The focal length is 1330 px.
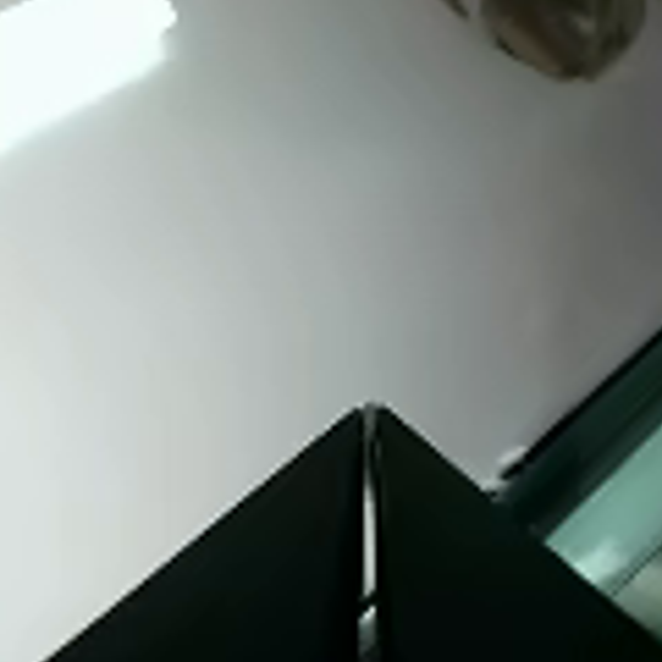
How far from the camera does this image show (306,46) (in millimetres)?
558

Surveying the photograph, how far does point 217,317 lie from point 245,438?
48mm

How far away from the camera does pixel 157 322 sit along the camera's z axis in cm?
50.7

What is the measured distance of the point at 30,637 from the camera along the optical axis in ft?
1.535

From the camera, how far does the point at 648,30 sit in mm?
657

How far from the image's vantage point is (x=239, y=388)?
1.709 ft

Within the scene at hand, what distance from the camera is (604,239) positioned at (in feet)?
2.048

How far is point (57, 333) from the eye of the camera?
1.600ft

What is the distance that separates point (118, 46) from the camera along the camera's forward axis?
0.516 m

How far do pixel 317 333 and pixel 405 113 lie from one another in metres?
0.110

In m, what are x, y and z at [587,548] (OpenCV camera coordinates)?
(0.113, 0.096, 0.589)

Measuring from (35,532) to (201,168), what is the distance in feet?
0.507

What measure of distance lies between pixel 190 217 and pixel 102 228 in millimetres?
37

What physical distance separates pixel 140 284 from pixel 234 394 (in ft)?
0.185

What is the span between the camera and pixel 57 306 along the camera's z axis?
0.490 metres

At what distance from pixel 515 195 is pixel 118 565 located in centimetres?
24.6

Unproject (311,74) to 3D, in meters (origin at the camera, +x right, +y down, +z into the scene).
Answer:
(-0.008, -0.109, 0.558)

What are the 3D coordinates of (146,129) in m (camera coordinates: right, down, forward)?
(-0.072, -0.079, 0.517)
